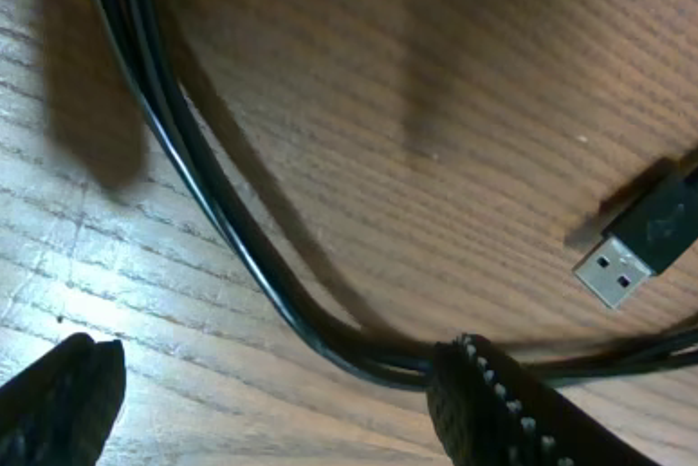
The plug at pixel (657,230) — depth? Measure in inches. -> About 5.3 in.
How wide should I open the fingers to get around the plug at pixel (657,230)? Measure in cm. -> About 1.6 cm, judging by the image.
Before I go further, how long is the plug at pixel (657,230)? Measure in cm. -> Around 3.3 cm, longest side.
